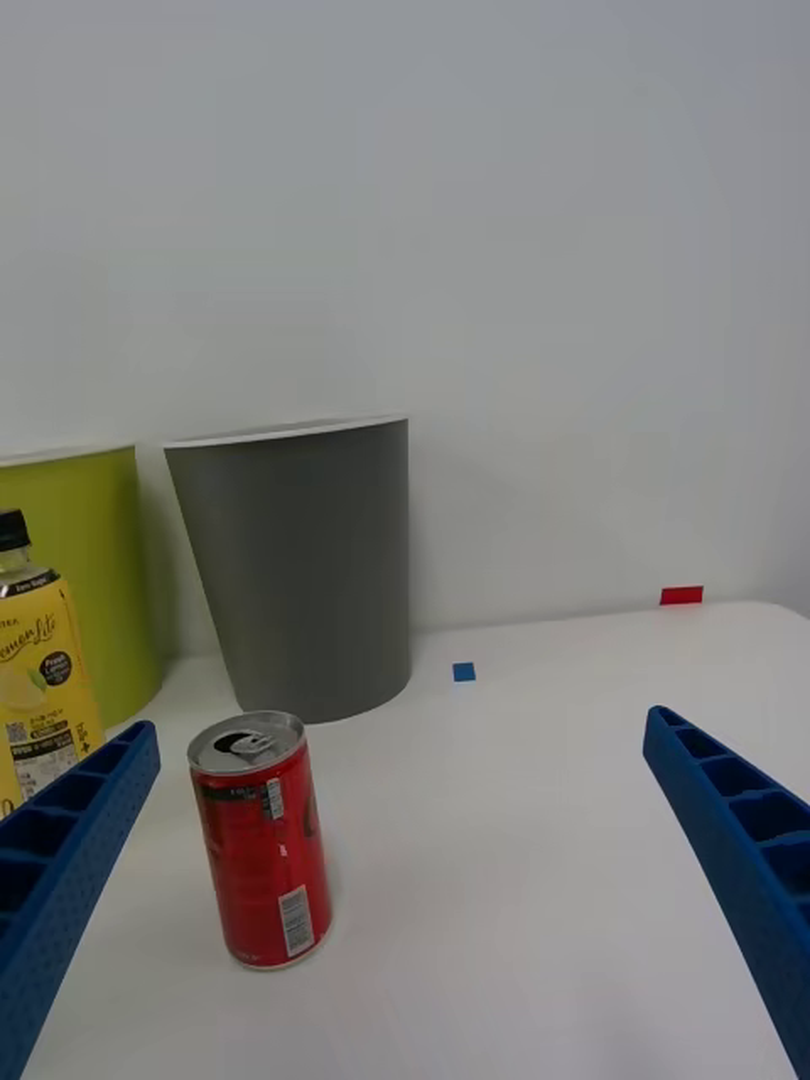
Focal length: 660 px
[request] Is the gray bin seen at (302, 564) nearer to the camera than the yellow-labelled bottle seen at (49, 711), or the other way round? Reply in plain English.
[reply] The yellow-labelled bottle, it seems.
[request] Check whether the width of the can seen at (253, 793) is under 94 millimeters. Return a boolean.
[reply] true
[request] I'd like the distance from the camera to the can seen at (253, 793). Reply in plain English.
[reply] Estimated at 276 millimeters.
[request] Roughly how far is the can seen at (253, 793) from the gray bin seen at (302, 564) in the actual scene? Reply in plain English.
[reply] About 227 millimeters, straight-line.
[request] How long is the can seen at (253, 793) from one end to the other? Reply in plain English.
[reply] Around 113 millimeters, longest side.
